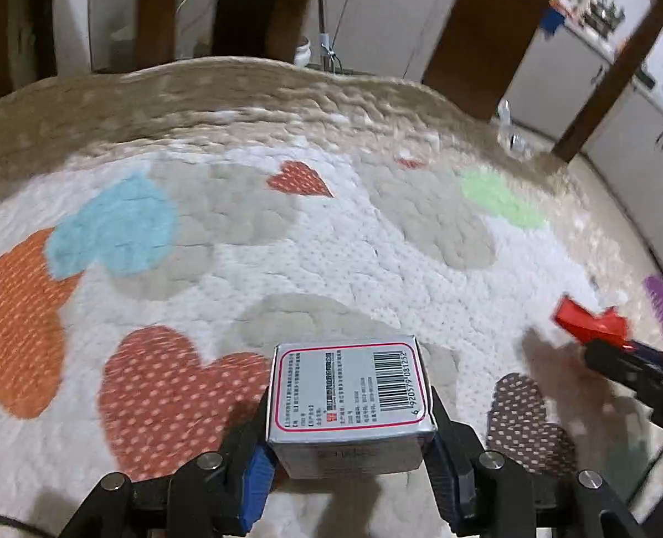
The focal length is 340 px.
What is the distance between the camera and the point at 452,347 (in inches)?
6.71

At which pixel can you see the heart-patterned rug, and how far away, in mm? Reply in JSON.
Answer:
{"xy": [298, 249], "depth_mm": 184}

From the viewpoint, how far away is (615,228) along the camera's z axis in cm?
139.0

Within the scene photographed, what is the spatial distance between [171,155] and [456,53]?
9.97 inches

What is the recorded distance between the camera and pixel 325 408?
3.47 inches

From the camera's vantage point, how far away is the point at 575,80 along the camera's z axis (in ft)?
4.45

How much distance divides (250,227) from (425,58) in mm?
1570

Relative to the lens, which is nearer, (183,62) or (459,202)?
(183,62)

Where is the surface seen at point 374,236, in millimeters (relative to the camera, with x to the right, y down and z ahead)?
(26, -20, 205)

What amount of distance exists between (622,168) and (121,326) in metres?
2.54

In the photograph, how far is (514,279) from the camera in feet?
0.71

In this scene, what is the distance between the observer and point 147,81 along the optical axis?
0.19m

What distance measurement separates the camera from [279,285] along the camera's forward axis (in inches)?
6.59

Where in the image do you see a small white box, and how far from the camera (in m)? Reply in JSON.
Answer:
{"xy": [351, 401], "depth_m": 0.089}

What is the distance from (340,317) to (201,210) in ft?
0.34

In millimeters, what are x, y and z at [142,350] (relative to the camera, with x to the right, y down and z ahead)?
(-84, 34, 131)

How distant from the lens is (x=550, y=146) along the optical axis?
1684 millimetres

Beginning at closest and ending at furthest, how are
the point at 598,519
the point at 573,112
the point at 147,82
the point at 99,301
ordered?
the point at 598,519 < the point at 99,301 < the point at 147,82 < the point at 573,112

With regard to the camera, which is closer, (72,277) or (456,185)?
(72,277)
